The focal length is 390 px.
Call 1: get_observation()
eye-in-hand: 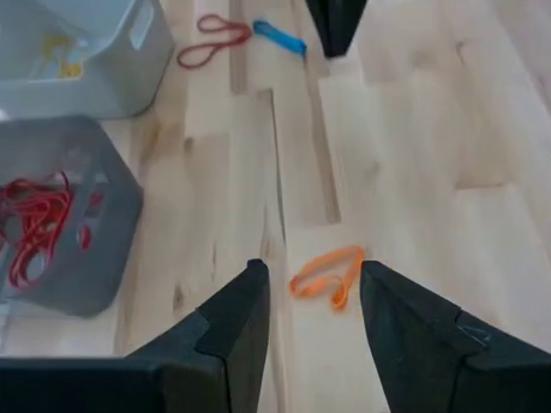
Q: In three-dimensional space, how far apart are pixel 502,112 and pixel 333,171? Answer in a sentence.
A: The direct distance between pixel 502,112 and pixel 333,171 works out to 14.8 cm.
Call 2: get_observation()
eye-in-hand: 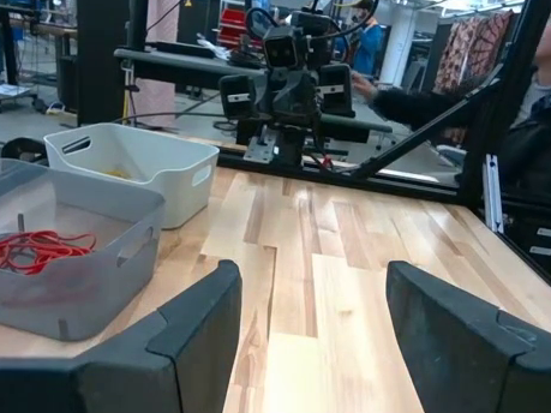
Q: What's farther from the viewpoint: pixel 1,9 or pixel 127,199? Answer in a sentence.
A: Given pixel 1,9 and pixel 127,199, the farther one from the lens is pixel 1,9.
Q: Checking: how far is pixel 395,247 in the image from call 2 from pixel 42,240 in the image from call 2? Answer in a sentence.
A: The Euclidean distance from pixel 395,247 in the image from call 2 to pixel 42,240 in the image from call 2 measures 43.1 cm.
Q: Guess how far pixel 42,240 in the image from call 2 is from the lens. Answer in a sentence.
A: By my estimate, pixel 42,240 in the image from call 2 is 40.3 cm from the camera.
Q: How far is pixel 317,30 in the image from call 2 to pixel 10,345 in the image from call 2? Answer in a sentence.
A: The real-world distance between pixel 317,30 in the image from call 2 and pixel 10,345 in the image from call 2 is approximately 53.3 cm.
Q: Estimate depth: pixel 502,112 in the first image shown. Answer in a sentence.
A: The estimated depth of pixel 502,112 in the first image shown from the camera is 31.6 cm.
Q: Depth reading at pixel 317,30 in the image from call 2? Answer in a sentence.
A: Measured from the camera, pixel 317,30 in the image from call 2 is 57.7 cm away.
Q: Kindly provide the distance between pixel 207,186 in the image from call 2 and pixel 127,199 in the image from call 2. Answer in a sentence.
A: Measured point to point, pixel 207,186 in the image from call 2 and pixel 127,199 in the image from call 2 are 16.5 cm apart.
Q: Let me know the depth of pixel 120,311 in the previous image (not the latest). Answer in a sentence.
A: In camera coordinates, pixel 120,311 in the previous image (not the latest) has a depth of 29.4 cm.
